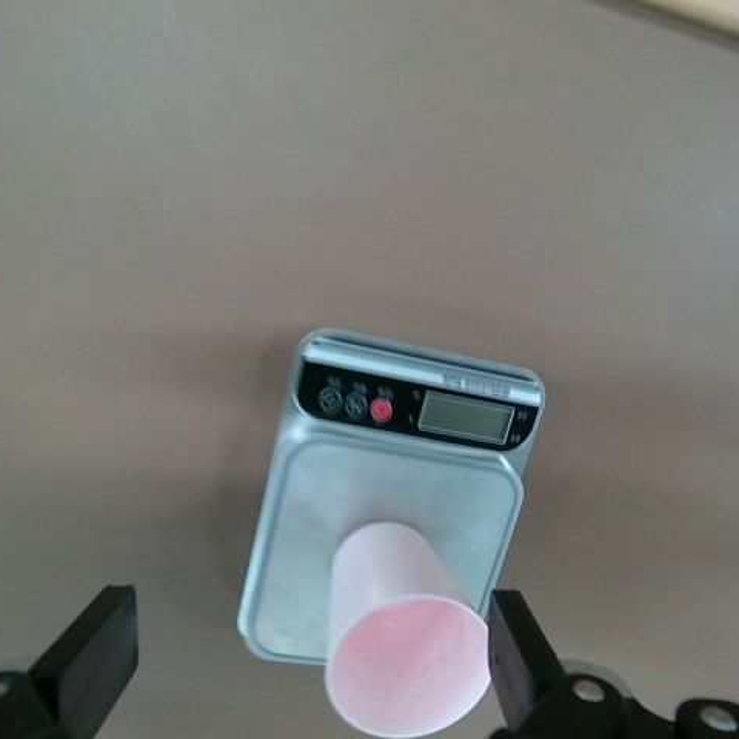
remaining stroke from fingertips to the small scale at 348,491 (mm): 168
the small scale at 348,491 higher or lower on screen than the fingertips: higher
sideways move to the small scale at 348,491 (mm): right by 8
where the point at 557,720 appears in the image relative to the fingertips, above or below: below
